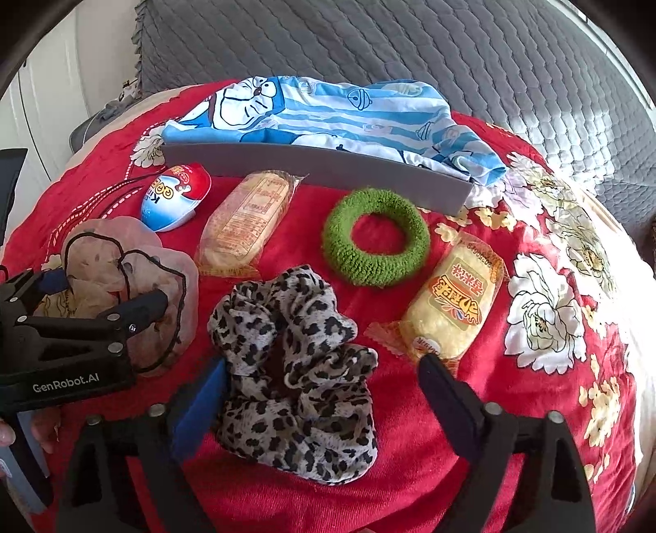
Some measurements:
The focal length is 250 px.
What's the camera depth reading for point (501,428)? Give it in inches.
Close to 2.1 in.
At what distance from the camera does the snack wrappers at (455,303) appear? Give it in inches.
Its depth is about 4.8 in.
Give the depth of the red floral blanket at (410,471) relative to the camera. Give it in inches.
3.4 in or so.
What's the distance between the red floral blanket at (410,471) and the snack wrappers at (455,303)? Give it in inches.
3.4 in or so.
